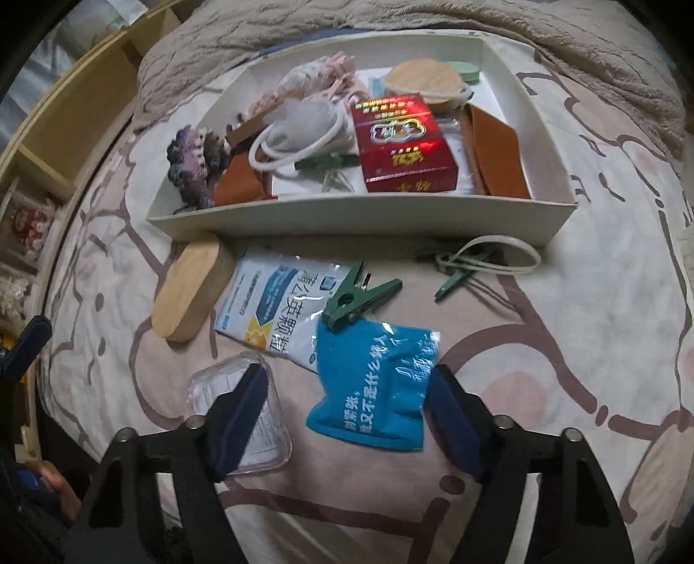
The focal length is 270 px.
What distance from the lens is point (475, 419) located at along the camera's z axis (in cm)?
7.3

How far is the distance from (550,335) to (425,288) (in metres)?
0.083

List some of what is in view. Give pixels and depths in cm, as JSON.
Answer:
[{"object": "white box", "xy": [360, 219], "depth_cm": 14.8}, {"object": "green clip", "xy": [355, 299], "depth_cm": 13.7}, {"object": "blue packet", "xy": [373, 386], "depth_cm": 12.2}, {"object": "bed", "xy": [564, 347], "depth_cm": 12.0}]

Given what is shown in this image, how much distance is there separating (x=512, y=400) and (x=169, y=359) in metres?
0.244

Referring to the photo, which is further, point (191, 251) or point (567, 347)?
point (191, 251)

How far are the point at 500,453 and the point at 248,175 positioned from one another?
0.757ft

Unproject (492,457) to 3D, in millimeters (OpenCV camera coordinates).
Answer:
(42, 46, 61)

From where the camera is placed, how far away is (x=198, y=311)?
175mm

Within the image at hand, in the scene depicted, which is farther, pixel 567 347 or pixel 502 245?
pixel 502 245

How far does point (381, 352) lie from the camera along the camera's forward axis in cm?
12.4

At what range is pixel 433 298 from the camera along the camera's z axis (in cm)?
14.9

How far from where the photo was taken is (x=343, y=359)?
5.09 inches

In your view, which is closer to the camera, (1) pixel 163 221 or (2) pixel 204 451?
(2) pixel 204 451

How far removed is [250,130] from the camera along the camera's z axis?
198 millimetres

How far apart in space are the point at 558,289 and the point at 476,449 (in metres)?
0.124

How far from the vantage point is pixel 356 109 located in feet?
0.522

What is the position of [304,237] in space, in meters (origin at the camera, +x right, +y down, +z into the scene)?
(-0.031, -0.043, 0.180)

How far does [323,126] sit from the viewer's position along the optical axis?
16.3 cm
